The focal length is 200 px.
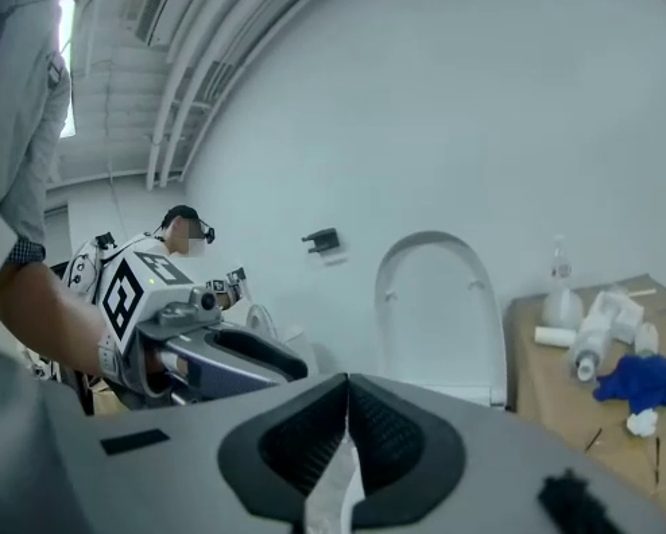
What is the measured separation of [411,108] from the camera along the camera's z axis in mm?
659

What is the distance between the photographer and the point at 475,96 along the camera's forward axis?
19.86 inches

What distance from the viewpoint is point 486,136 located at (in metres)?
0.531

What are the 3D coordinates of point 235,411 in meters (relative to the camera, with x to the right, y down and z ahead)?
(-0.037, 0.053, 0.063)

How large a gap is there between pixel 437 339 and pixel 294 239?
37.89 inches

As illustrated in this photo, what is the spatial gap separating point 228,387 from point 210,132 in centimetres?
227.9

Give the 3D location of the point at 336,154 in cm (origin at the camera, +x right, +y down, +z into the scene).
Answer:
(0.9, -54.7, 91.9)

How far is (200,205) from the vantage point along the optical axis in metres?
2.018

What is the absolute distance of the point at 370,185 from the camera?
33.89 inches

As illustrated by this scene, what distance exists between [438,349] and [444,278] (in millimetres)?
224

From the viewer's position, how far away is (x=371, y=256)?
0.948 m

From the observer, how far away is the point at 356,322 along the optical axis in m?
1.103

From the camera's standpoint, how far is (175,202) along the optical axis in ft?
7.281

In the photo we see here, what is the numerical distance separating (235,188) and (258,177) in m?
0.340

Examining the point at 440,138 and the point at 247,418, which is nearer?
the point at 247,418

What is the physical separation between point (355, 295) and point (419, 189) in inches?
24.06

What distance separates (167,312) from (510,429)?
219 mm

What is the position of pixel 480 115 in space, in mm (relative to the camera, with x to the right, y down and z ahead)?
(512, -549, 517)

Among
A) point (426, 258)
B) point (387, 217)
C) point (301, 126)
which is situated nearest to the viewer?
point (426, 258)

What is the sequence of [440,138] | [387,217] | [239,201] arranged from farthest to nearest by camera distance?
[239,201] > [387,217] > [440,138]

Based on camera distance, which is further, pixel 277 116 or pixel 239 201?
pixel 239 201

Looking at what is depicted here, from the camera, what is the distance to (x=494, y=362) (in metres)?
0.439
